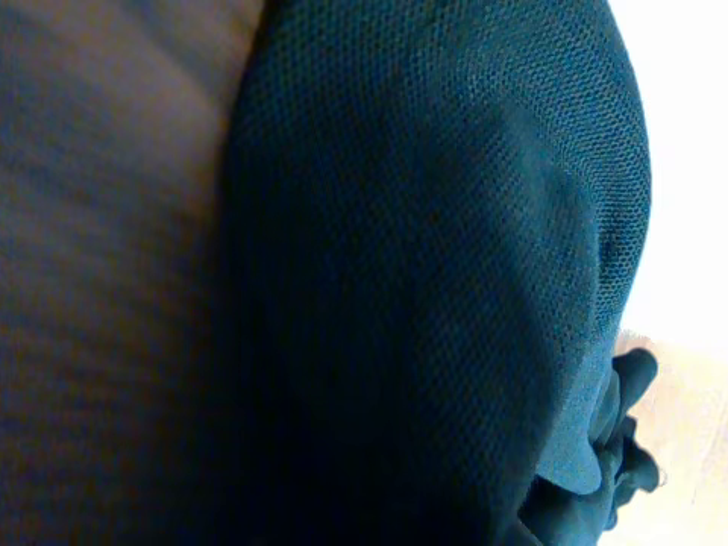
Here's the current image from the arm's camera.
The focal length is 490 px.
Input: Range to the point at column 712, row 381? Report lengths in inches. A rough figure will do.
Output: 37 inches
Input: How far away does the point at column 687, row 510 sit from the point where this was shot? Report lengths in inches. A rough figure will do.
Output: 35 inches
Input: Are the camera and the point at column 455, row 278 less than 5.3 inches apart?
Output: Yes
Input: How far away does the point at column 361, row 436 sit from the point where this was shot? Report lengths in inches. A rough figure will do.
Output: 3 inches
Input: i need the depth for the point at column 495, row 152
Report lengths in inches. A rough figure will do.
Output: 3 inches
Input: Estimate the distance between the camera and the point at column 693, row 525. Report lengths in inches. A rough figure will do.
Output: 34 inches
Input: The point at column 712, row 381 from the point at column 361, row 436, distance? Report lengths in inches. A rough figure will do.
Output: 45 inches
